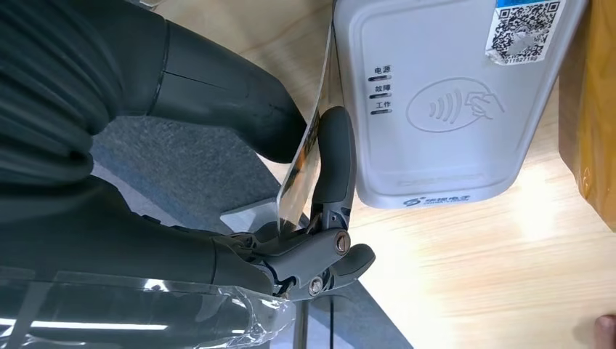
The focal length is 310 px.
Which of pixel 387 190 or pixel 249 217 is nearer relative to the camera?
pixel 387 190

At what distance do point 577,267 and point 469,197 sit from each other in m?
0.195

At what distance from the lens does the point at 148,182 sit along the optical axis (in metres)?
1.413

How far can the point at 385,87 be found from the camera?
136 mm

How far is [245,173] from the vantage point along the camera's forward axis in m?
1.339

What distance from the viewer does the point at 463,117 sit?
14.1 centimetres

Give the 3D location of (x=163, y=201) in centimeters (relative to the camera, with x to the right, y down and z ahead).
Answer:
(-69.6, 11.2, 150.7)

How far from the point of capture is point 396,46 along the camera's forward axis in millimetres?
123

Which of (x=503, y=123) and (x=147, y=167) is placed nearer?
(x=503, y=123)

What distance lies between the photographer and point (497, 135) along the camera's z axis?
147mm

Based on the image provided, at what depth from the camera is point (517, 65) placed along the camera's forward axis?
0.405 ft

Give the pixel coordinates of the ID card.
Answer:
(305, 163)

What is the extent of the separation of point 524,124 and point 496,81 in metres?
0.029

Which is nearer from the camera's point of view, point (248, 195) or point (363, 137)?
point (363, 137)

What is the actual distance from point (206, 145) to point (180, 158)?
15.3 cm

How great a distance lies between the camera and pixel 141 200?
1511 mm

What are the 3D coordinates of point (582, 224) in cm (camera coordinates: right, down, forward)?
(21.0, 3.5, 23.6)

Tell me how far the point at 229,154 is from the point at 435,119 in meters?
1.185
